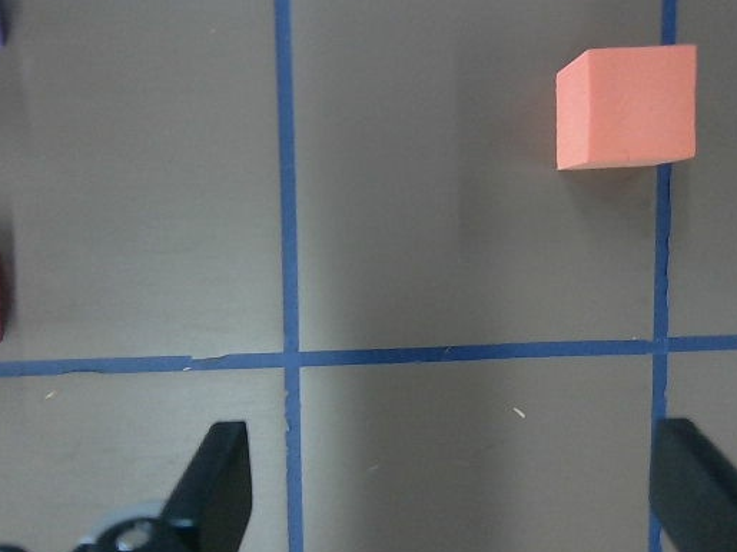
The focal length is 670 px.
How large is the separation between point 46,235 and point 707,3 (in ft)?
1.443

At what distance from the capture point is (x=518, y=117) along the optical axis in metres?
0.418

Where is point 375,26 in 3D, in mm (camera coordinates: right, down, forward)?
(5, -155, 414)

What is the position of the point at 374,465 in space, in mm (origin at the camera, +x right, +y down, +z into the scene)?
(4, 124, 440)

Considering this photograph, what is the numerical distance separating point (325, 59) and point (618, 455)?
1.048 ft

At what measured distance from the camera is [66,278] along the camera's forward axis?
43.1 cm

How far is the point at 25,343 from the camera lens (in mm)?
435

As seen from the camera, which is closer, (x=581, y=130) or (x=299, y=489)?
(x=581, y=130)

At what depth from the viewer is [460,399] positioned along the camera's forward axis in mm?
436

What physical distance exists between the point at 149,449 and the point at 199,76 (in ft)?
0.787

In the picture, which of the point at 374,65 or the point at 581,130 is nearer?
the point at 581,130

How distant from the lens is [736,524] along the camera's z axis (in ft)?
0.343

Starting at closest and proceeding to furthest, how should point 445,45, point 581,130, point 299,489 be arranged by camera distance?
point 581,130 < point 445,45 < point 299,489

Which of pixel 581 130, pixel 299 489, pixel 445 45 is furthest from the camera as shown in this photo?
pixel 299 489

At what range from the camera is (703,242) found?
1.390 ft

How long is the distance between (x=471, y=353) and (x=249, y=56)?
0.767 feet

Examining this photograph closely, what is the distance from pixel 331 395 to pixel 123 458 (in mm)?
140

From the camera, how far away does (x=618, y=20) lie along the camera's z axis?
0.411 m

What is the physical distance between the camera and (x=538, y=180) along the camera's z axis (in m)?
0.422

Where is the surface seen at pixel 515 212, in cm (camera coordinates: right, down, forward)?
(9.4, -4.1, 42.4)

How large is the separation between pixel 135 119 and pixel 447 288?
0.727ft

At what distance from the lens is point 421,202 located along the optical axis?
1.391ft

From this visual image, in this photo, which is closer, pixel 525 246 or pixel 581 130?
pixel 581 130
